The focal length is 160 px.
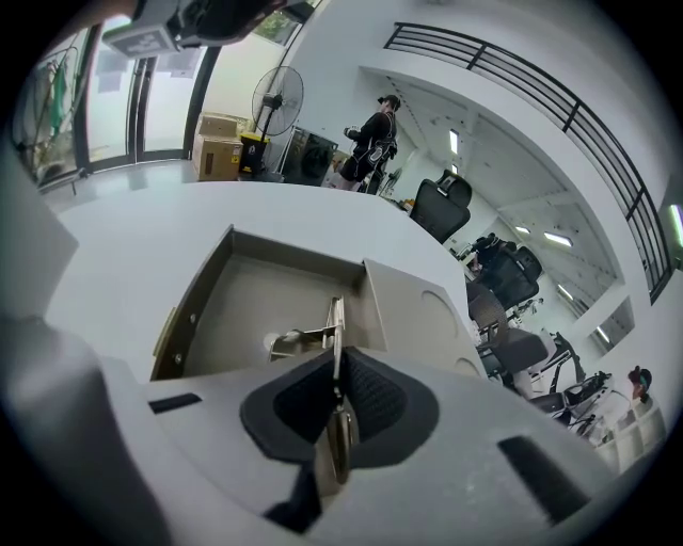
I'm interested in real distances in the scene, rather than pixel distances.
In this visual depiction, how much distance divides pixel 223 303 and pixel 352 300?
0.504 feet

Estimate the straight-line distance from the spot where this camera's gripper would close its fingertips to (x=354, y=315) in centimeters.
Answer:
9.6

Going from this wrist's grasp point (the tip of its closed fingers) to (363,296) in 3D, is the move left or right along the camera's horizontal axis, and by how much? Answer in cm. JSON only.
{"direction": "right", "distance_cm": 3.3}

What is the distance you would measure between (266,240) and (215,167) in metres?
2.109

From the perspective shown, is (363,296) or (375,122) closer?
(363,296)

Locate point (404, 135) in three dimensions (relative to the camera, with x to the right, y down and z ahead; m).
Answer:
(1.968, -4.236, 4.062)

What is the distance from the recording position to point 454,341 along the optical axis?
178mm

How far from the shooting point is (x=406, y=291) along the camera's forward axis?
20.7cm

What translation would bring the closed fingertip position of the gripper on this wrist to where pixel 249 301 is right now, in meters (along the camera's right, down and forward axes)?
(-0.090, -0.019, 0.043)

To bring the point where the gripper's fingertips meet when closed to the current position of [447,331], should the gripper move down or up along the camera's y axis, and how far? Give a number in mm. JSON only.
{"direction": "down", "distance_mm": 33}

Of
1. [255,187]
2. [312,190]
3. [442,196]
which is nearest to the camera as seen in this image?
[255,187]

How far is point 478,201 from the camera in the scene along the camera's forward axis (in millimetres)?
4671

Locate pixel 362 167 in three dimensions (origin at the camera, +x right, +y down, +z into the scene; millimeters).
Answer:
(207, -1099, 1577)

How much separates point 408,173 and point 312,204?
7.029m

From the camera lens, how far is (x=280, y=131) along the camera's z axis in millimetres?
1415

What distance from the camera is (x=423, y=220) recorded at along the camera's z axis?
1.248m

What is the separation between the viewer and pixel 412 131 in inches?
154.67

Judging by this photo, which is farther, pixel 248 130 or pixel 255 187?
pixel 248 130

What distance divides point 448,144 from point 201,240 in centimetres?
562.2

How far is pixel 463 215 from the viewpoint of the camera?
3.001 feet

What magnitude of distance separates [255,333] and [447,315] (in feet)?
0.838

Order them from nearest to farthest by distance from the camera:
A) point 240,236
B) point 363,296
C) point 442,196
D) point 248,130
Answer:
point 240,236
point 363,296
point 442,196
point 248,130

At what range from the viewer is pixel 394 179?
487.8cm

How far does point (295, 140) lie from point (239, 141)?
0.751 meters

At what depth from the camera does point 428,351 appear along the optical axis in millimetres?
150

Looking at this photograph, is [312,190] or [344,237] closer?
[344,237]

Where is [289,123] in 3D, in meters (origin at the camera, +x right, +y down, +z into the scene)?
(-0.608, -1.650, 1.394)
